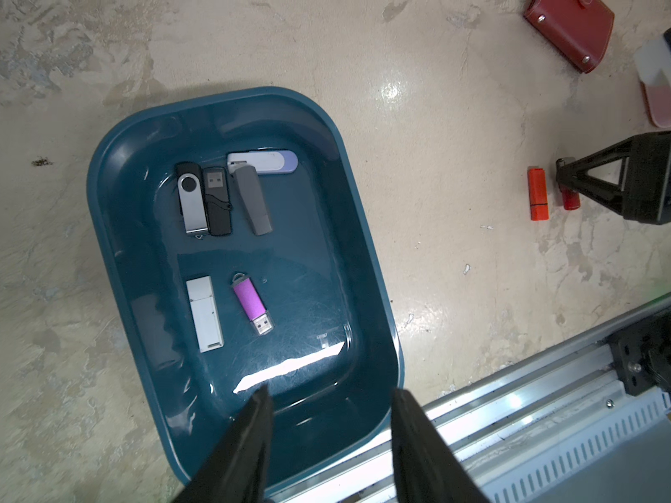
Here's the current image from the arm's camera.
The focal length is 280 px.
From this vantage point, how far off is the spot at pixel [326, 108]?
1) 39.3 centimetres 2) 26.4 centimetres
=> 2)
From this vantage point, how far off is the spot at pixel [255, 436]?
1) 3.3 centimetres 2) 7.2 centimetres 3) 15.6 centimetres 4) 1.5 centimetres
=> 2)
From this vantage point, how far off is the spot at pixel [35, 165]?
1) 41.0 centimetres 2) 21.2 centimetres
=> 2)
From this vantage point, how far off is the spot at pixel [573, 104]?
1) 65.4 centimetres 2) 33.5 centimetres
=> 2)
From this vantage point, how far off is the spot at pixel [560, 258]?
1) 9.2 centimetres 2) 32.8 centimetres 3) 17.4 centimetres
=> 2)
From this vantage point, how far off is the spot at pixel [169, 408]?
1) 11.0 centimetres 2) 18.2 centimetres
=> 2)
